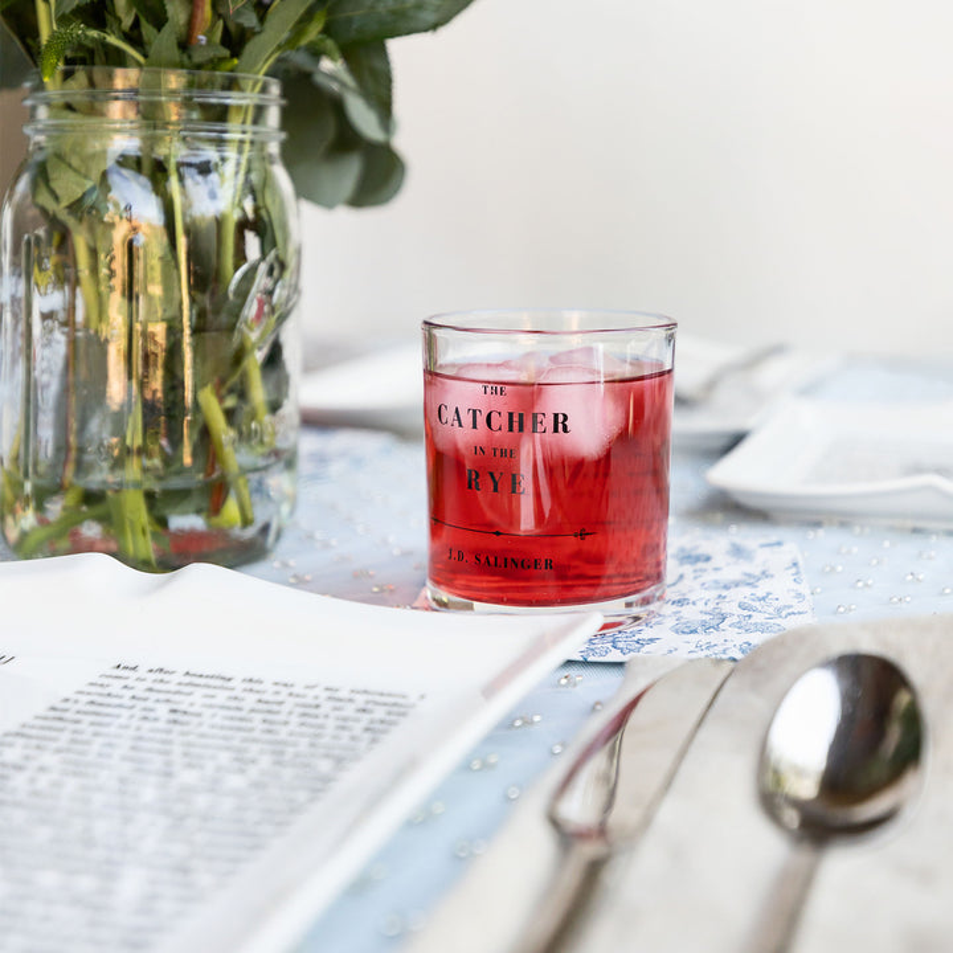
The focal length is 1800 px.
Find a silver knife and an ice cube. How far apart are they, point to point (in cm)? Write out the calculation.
Silver knife: at (618, 792), depth ~ 44.2 cm
Ice cube: at (583, 417), depth ~ 56.0 cm
Difference across the image ~ 9.6 cm
Depth difference = 56.0 - 44.2 = 11.8 cm
Straight-line distance = sqrt(difference across the image**2 + depth difference**2) = sqrt(9.6**2 + 11.8**2) = 15.2 cm
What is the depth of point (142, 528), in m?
0.612
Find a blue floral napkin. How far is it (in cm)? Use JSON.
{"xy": [715, 601], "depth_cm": 60.5}
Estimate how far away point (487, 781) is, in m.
0.470
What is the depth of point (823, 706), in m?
0.467
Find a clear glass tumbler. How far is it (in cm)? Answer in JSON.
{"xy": [548, 458], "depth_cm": 56.1}
